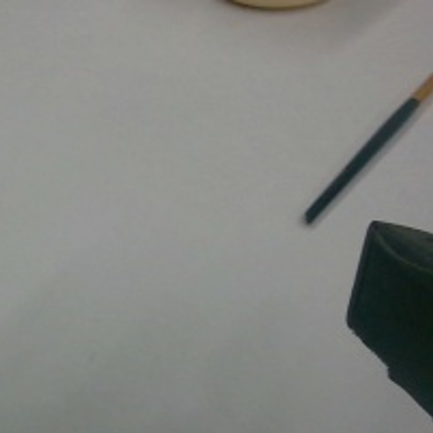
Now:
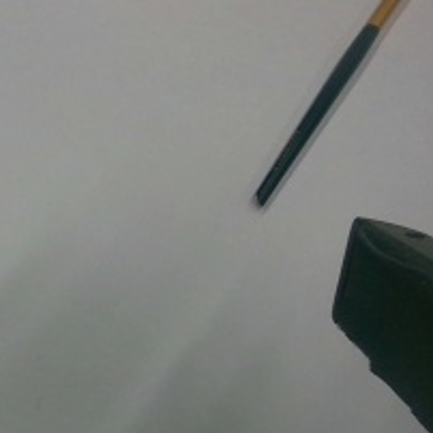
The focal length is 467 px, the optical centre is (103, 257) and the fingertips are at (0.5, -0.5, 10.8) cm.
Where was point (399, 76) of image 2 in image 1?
out of view
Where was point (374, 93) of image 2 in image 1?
[415, 149]
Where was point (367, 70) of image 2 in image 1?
[409, 132]
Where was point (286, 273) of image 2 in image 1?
[330, 280]
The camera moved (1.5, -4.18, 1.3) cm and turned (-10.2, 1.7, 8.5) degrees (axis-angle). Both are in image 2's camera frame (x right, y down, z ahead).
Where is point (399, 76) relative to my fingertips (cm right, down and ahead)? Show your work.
Match in image 1: out of view, so can't triangulate
Estimated depth ~ 20.5 cm
Right of the camera ~ 13.2 cm
Down from the camera ~ -8.1 cm
From the fingertips = (right, down, depth) - fingertips = (13.2, -8.1, 20.5) - (0.5, -0.5, 10.8) = (12.7, -7.6, 9.7) cm
Between the fingers? no
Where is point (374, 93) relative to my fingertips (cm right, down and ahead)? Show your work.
Match in image 1: (415, 149)
Lens distortion: small
Without the rotation = (415, 149) rotated by (10.2, -1.7, -8.5) degrees = (389, 12)
Disparity in y = 12 - 93 = -81 px
Pixels from centre = 12 - 257 = -245 px
Depth = (focal length * move down - pixels from centre * move ahead) / disparity = (467 * (-4.18) - (-245) * 1.3) / (-81) = (-1952.06 - (-318.5)) / (-81) = -1633.56 / (-81) = 20.2 cm
Right of the camera ~ 11.9 cm
Down from the camera ~ -7.2 cm
From the fingertips = (right, down, depth) - fingertips = (11.9, -7.2, 20.2) - (0.5, -0.5, 10.8) = (11.4, -6.7, 9.4) cm
Between the fingers? no
